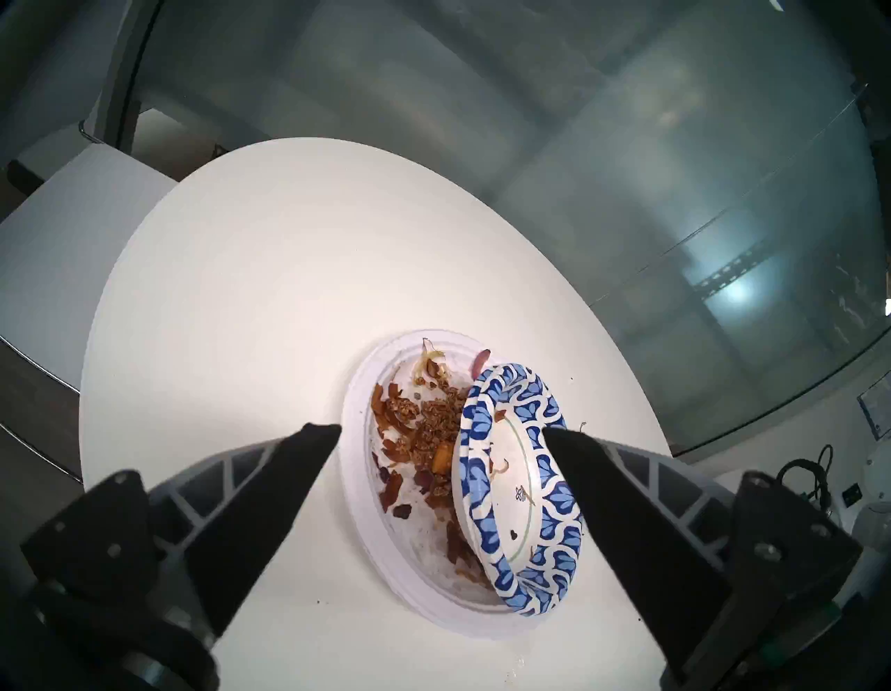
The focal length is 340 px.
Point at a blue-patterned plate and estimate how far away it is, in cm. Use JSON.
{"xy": [521, 519], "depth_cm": 28.8}
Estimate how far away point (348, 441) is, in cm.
21.4
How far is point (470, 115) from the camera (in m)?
0.71
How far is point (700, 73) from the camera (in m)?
0.56
